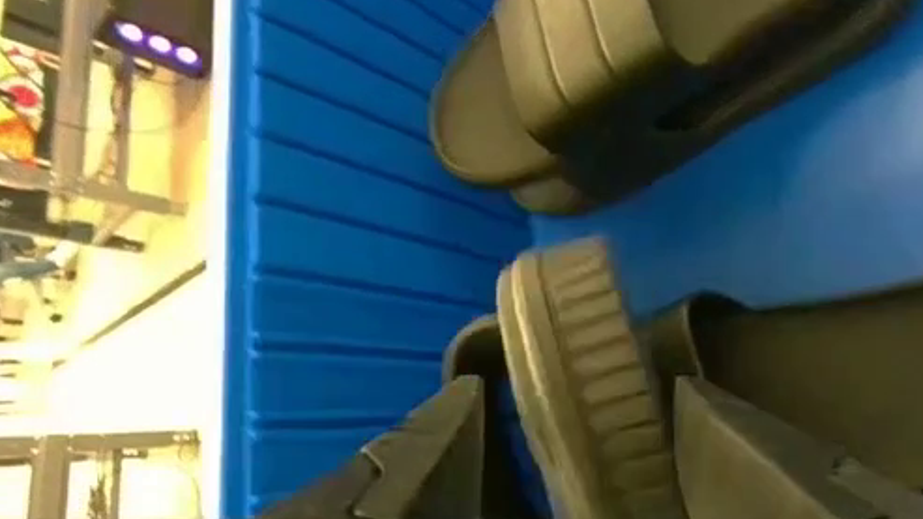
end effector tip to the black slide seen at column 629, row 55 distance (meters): 0.180
